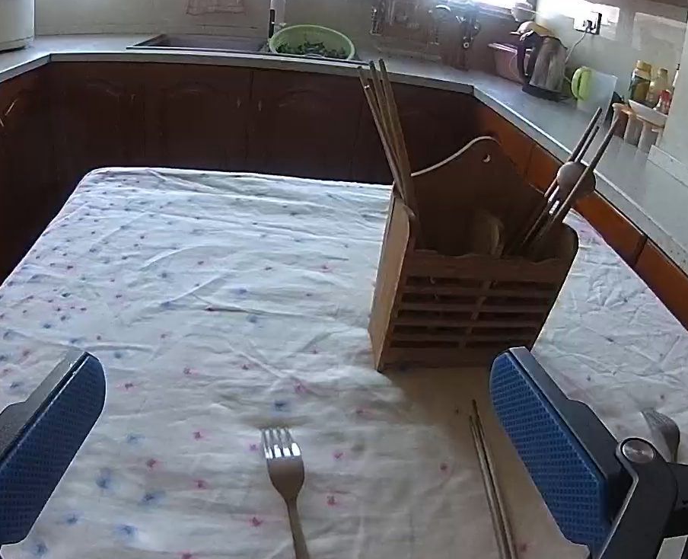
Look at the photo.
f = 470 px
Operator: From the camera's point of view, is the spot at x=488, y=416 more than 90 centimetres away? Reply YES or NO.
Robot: NO
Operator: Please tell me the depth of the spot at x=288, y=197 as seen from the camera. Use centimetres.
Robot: 62.8 centimetres
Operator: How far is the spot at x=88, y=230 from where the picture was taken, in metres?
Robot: 0.490 metres
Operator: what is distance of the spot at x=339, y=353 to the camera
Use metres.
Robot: 0.402 metres
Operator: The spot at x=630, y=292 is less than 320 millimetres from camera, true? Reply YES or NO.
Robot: NO
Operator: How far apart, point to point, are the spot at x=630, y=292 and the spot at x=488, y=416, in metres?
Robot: 0.342 metres
